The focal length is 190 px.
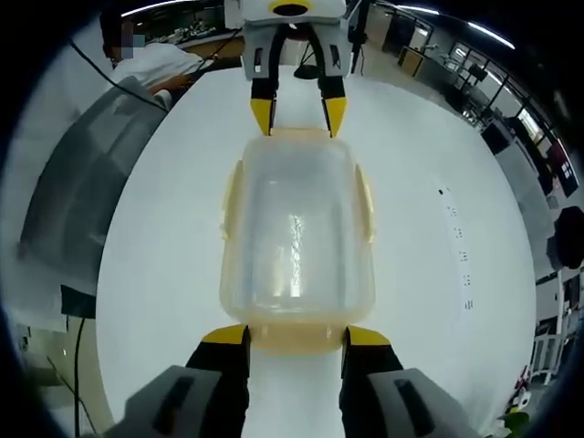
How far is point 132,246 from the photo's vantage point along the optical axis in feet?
0.69

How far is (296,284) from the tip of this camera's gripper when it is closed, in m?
0.05

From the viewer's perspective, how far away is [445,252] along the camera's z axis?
0.771ft

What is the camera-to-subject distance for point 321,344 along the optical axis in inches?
4.30

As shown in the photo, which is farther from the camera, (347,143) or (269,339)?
(347,143)

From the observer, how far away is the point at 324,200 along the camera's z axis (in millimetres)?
216

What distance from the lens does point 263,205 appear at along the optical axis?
0.21 metres

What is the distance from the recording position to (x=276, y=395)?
0.516 feet

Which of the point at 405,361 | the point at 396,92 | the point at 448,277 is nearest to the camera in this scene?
the point at 405,361

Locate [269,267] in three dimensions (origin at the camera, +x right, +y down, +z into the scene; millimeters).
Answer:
(-23, 33, 181)

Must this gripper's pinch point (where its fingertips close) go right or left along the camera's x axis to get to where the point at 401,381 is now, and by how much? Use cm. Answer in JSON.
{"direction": "right", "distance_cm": 2.8}

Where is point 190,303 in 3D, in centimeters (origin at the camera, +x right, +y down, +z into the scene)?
(-12.1, 8.2, 19.1)

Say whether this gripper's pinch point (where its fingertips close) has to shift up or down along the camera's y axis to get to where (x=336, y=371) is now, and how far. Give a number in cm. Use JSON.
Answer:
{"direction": "down", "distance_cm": 10.1}

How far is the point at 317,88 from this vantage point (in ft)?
1.25

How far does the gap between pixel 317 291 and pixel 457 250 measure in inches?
10.48

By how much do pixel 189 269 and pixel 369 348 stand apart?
8.23 inches

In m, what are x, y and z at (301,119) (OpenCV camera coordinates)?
(0.015, -0.217, 0.320)

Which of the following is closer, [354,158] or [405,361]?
[405,361]

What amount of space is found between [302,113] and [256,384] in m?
0.44

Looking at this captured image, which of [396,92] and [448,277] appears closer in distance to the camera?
[448,277]

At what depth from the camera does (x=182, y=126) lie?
0.31 meters

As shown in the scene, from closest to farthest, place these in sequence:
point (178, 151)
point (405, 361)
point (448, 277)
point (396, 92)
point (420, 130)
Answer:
point (405, 361) < point (448, 277) < point (178, 151) < point (420, 130) < point (396, 92)

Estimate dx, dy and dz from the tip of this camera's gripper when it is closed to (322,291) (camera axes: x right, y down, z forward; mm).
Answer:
(16, -1, 45)

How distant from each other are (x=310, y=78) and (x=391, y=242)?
477 mm

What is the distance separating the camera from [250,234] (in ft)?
0.65

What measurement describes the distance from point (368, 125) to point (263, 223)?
31.1 centimetres
